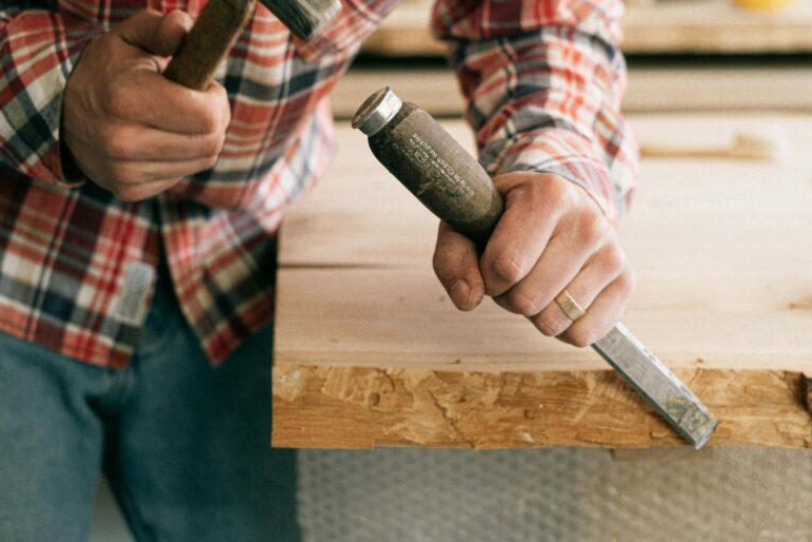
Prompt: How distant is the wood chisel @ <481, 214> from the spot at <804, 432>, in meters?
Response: 0.244 m

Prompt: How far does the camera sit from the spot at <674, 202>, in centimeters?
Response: 121.4 cm

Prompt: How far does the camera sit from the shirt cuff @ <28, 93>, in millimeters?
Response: 975 mm

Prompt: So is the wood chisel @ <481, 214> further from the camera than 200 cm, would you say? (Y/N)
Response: N

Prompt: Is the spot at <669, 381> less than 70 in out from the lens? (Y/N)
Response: Y

